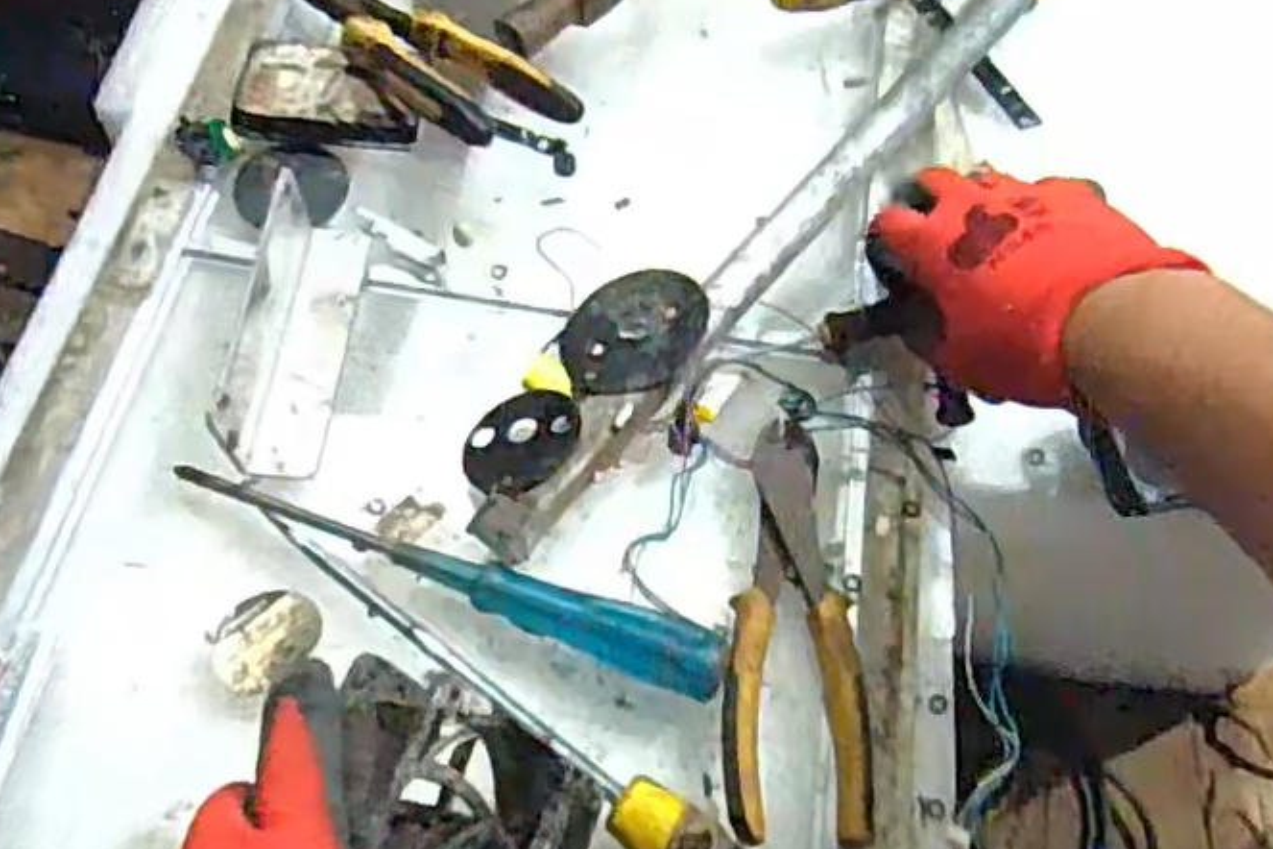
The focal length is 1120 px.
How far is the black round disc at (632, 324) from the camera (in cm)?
52.3
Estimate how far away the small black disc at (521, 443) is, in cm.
50.0
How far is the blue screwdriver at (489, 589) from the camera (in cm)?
46.6
